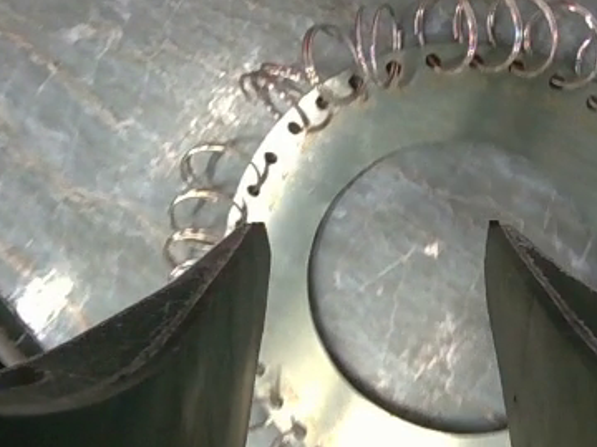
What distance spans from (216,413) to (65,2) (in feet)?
0.545

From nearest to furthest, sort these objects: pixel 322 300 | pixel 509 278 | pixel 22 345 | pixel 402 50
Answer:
pixel 509 278 → pixel 402 50 → pixel 322 300 → pixel 22 345

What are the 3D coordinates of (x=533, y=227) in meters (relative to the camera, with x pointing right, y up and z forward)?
(0.066, -0.001, 0.196)

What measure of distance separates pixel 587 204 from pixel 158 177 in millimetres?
129

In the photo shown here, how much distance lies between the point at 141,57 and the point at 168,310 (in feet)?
0.450

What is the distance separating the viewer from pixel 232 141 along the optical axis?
0.218m

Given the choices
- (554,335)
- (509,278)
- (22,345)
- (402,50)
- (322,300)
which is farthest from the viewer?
(22,345)

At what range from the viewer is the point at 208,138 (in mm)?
221

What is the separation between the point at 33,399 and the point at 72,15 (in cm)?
18.2

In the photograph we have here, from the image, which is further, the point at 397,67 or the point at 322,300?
the point at 322,300

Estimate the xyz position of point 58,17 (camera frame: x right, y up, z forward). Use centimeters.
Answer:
(-7.4, 6.5, 22.8)

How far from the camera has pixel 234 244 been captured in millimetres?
136

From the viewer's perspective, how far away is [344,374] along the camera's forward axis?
0.729ft

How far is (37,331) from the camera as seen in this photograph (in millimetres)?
256

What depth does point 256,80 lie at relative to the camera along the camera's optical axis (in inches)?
8.34

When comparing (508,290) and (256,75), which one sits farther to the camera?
(256,75)

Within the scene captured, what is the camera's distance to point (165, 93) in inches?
8.74

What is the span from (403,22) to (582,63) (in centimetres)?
5.0

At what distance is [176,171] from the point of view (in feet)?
0.743

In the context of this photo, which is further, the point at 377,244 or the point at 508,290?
the point at 377,244

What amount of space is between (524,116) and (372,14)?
52mm

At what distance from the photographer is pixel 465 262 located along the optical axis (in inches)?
8.03

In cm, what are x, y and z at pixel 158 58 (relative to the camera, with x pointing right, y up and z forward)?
(-4.2, 5.1, 22.0)
